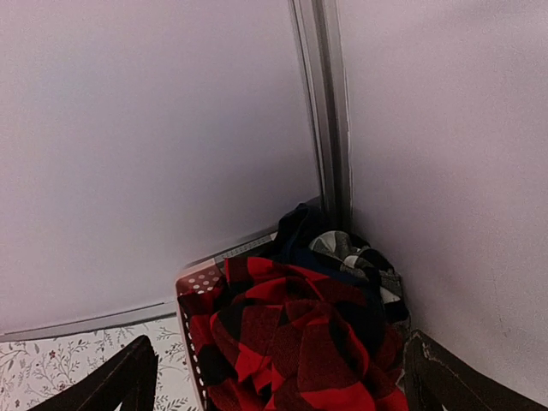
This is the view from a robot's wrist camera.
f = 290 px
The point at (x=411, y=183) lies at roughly 0.181 meters from the camera.
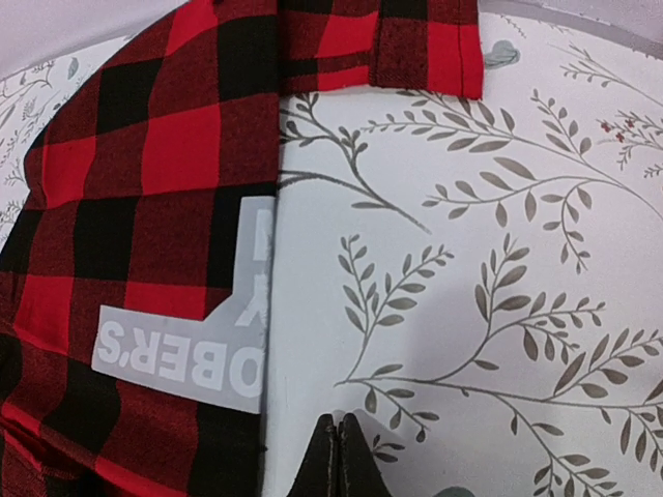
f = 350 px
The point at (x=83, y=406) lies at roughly 0.108 meters from the camera.
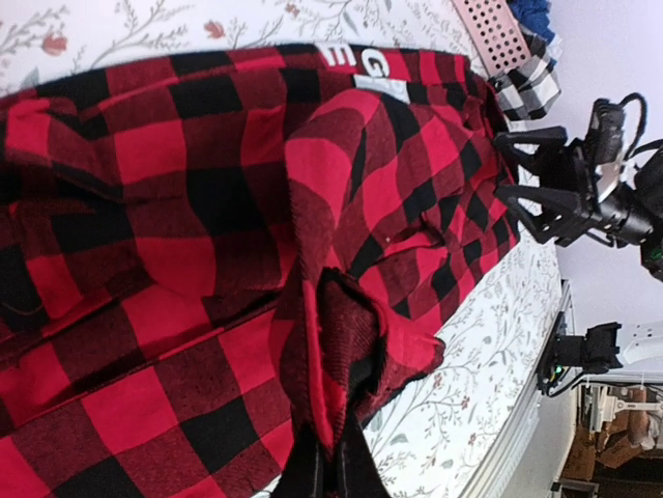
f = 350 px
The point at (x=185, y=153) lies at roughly 0.163 meters from the camera.
